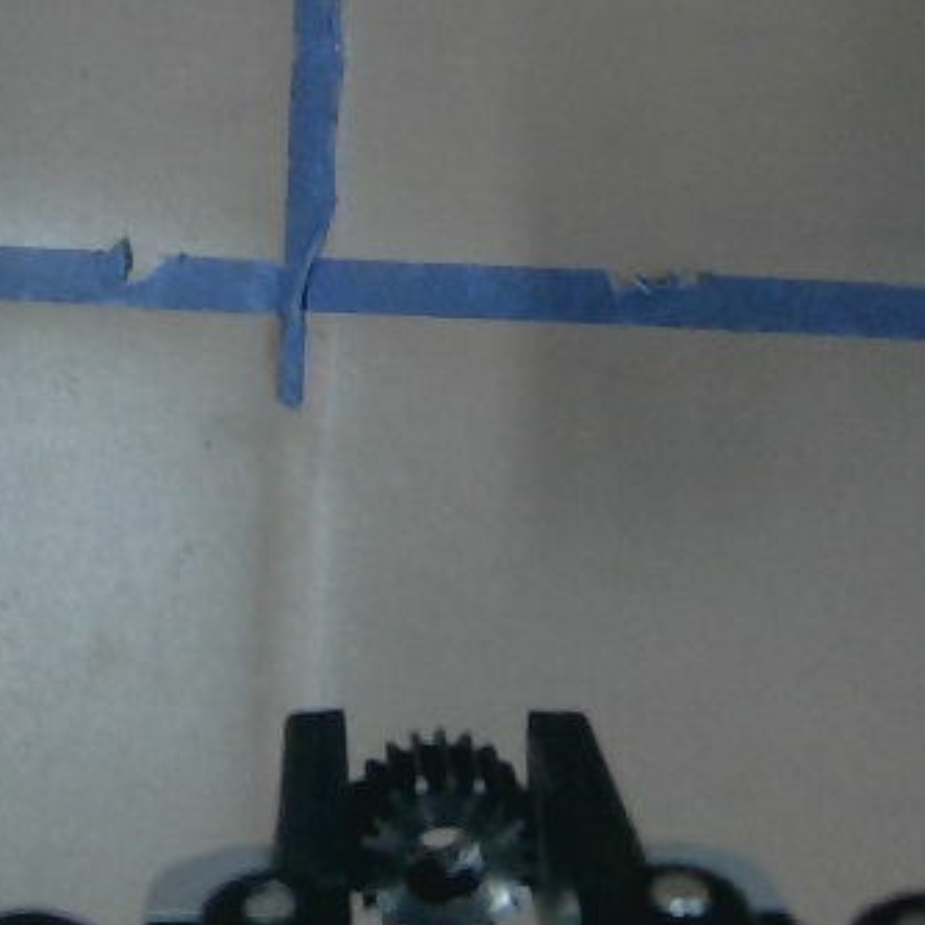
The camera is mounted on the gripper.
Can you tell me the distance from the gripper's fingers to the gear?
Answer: 1.4 cm
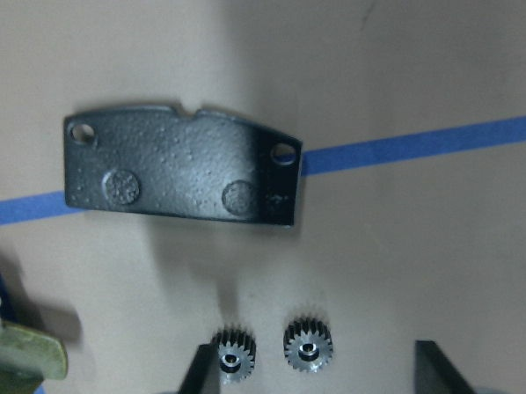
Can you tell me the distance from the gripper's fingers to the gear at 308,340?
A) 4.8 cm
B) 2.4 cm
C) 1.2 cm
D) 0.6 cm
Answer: B)
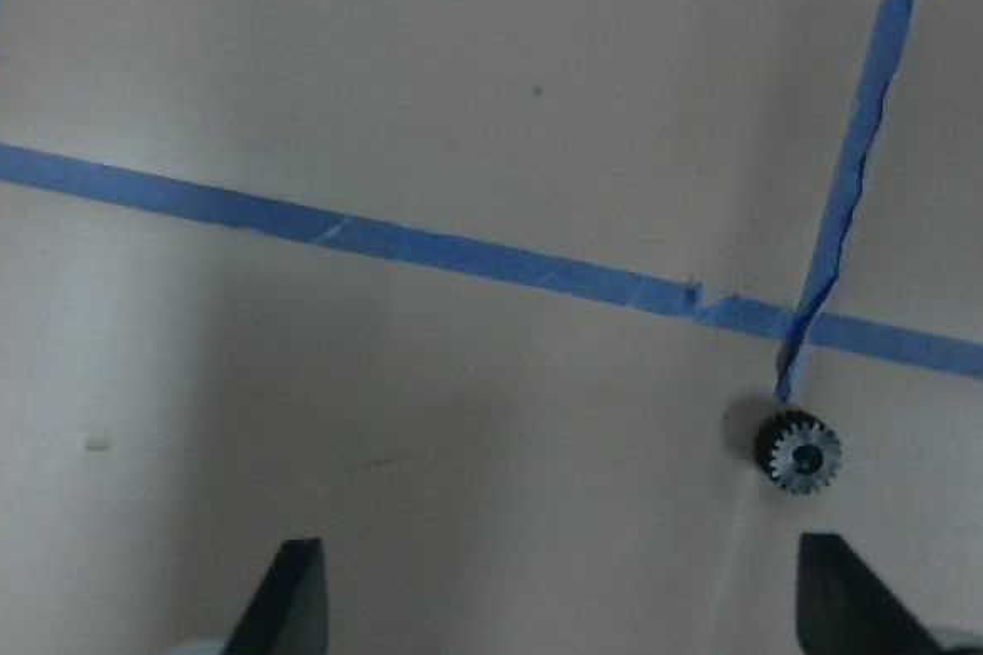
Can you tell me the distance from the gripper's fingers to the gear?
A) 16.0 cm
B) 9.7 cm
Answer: B)
